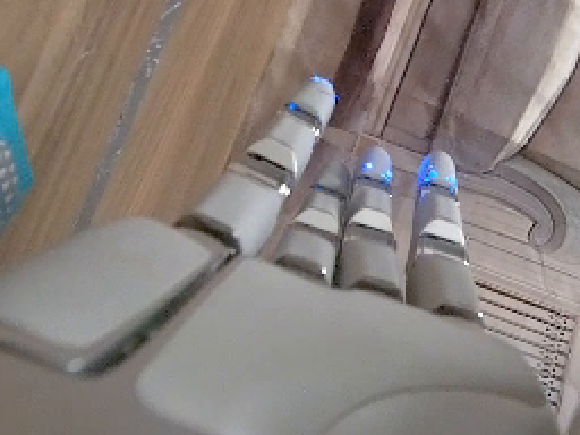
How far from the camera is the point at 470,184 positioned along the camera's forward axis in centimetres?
53.1

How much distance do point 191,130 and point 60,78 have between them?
181 millimetres

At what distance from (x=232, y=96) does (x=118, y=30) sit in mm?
218

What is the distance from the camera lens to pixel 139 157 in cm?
35.5

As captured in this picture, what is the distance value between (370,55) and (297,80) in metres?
0.082

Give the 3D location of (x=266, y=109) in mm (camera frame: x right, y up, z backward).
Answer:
(-21, 107, -560)

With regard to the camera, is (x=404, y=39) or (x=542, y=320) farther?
(x=542, y=320)

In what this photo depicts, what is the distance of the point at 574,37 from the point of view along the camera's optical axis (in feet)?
1.515

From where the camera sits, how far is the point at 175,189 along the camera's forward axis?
17.60 inches

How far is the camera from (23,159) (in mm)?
192

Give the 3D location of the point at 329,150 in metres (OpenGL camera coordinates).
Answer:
(0.044, 0.065, -0.529)

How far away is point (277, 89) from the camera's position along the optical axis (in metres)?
0.556

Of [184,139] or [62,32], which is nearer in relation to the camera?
[62,32]

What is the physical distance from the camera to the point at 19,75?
22.1cm

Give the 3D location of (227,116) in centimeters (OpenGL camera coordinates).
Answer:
(-5.3, 8.8, -50.0)

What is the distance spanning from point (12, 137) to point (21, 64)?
0.168ft

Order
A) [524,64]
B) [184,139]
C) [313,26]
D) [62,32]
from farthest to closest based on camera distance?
[313,26], [524,64], [184,139], [62,32]

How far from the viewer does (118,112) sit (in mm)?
307

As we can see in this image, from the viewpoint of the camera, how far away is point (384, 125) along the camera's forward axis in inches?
20.15

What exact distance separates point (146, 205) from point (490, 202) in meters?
0.352

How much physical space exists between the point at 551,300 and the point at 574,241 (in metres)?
0.071

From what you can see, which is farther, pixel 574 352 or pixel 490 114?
pixel 574 352

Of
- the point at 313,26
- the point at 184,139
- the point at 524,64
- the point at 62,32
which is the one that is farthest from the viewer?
the point at 313,26
